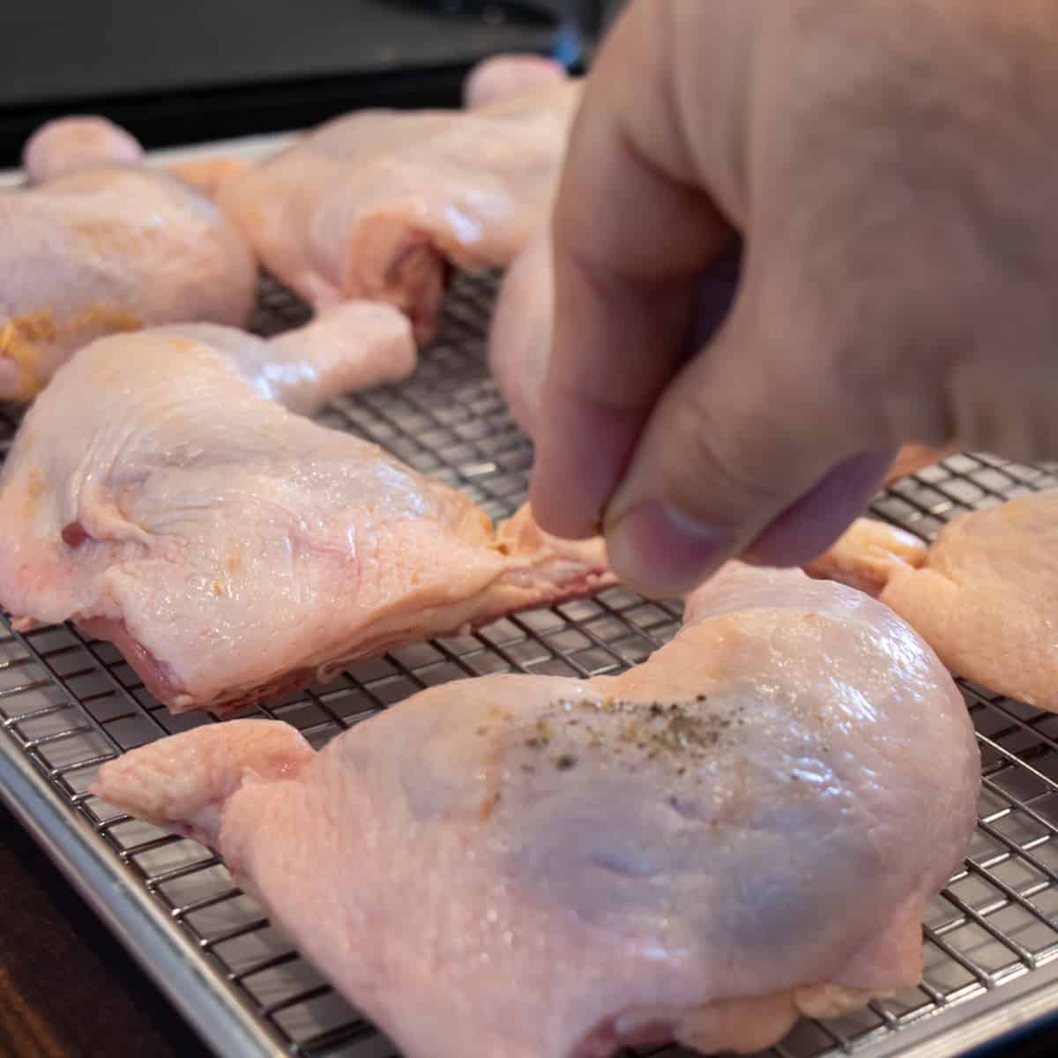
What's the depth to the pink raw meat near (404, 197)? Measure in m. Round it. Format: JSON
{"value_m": 0.99}

